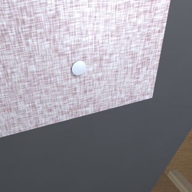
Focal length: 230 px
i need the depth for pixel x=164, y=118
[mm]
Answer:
Close to 462mm.
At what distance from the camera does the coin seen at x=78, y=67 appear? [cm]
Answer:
31.8cm or so.
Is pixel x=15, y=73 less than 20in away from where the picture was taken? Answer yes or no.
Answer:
Yes.
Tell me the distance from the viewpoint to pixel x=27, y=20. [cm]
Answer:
Roughly 25.9cm.
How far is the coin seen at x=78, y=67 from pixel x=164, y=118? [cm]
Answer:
It's about 22.9cm.
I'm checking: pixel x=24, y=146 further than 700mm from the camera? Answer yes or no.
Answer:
No.
